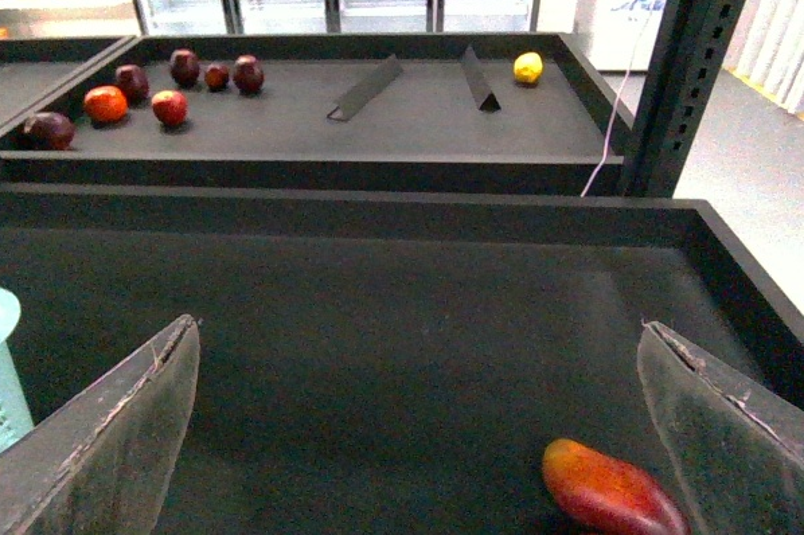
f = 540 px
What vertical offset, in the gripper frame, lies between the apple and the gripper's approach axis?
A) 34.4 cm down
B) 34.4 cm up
A) 34.4 cm down
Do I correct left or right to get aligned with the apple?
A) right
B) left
A) right
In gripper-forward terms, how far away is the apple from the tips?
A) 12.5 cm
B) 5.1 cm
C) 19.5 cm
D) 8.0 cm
C) 19.5 cm
